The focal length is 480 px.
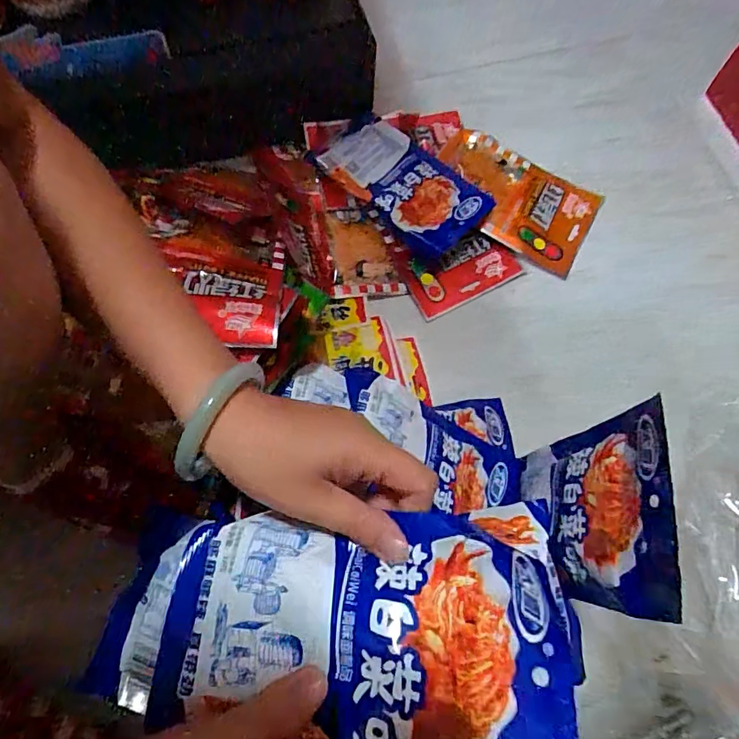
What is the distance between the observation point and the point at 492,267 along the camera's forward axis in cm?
61.9

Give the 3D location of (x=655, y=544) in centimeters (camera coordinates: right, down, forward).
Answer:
(18.5, 11.3, 31.3)

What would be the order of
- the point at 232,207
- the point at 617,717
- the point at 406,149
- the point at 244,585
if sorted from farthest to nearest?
the point at 406,149, the point at 232,207, the point at 617,717, the point at 244,585

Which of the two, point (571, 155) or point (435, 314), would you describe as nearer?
point (435, 314)

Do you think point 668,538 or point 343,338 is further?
point 343,338

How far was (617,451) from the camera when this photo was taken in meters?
0.367

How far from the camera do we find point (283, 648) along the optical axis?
9.76 inches

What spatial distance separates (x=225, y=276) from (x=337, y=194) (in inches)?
7.91

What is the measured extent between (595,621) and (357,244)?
1.570ft

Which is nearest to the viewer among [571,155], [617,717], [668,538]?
[668,538]

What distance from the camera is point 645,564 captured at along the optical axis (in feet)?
1.034

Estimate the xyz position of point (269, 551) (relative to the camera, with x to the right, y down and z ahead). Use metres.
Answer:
(-0.055, 0.100, 0.266)

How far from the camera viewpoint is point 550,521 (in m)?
0.401

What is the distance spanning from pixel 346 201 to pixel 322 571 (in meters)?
0.465

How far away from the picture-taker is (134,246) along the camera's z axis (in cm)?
28.4

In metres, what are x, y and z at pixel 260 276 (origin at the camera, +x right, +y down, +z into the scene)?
(-0.112, -0.095, 0.495)

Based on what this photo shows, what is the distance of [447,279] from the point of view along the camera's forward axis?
60.9 cm

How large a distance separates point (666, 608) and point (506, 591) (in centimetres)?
12.6

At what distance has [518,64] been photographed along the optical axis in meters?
0.761

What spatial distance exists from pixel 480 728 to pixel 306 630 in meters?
0.092

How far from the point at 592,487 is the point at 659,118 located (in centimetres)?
67.7

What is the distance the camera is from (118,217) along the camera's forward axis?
0.947 feet

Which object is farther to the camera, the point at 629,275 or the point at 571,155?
the point at 571,155
